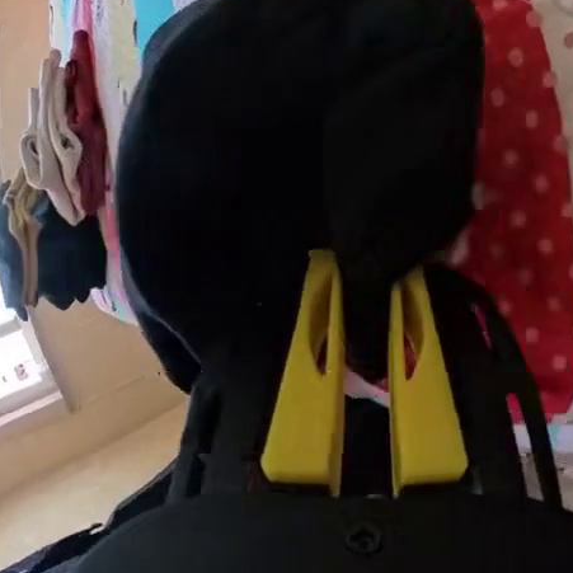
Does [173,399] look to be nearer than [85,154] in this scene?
No

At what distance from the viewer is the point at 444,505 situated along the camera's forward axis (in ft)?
0.152

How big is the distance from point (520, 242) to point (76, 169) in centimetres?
79.4

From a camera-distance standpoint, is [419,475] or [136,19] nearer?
[419,475]

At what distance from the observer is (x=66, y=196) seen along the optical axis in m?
0.716

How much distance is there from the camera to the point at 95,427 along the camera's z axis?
1.643 m

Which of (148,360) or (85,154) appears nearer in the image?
(85,154)

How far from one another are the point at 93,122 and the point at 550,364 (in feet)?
2.615

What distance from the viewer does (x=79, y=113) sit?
0.615 meters

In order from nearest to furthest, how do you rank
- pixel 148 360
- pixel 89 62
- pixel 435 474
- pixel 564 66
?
pixel 435 474 → pixel 564 66 → pixel 89 62 → pixel 148 360

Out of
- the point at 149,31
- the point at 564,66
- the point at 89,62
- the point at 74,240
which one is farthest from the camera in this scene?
the point at 74,240

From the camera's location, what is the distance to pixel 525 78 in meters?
0.125

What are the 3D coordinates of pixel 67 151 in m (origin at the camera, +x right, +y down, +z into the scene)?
(-0.444, -0.251, 0.614)

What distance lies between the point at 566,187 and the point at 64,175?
0.831 metres

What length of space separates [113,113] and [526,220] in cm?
65.2

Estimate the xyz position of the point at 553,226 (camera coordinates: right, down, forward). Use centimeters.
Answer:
(12.9, -2.8, 13.8)

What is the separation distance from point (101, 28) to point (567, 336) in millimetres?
844

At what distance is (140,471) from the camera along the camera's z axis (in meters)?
1.386

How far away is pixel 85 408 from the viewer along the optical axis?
1.635 m

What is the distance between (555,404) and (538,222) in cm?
10.6

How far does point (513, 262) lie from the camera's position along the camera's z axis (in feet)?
0.528

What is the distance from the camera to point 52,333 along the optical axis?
5.175ft

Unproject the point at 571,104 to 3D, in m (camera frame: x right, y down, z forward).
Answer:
(0.127, -0.084, 0.113)
